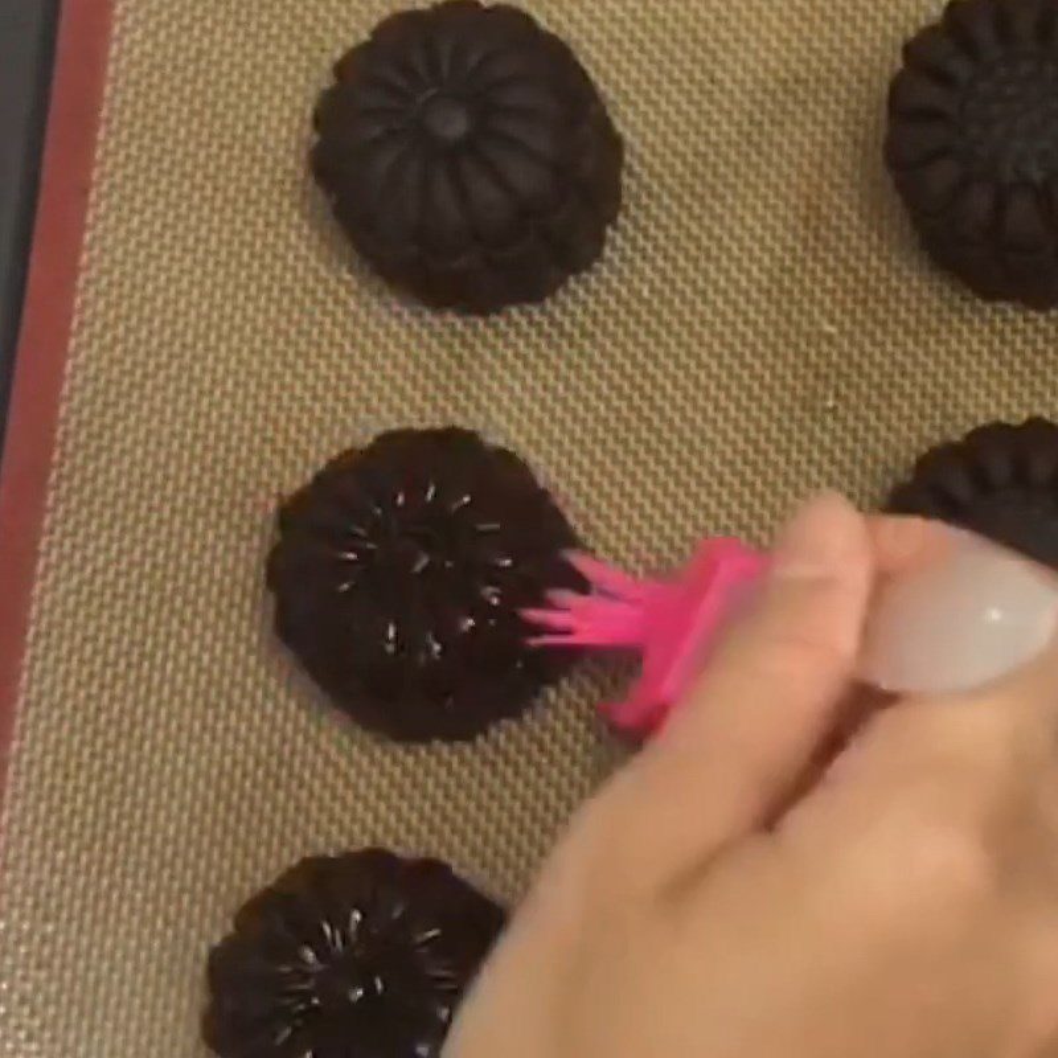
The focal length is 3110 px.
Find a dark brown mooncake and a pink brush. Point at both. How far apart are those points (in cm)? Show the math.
Dark brown mooncake: at (421, 582), depth: about 49.9 cm
Pink brush: at (652, 623), depth: about 49.7 cm
Offset across the image: about 3.8 cm
Depth offset = 49.9 - 49.7 = 0.2 cm
Total distance = sqrt(offset across the image^2 + depth offset^2) = sqrt(3.8^2 + 0.2^2) = 3.8 cm
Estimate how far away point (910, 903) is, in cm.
35.5
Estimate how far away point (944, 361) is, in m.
0.523
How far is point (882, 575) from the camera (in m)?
0.392
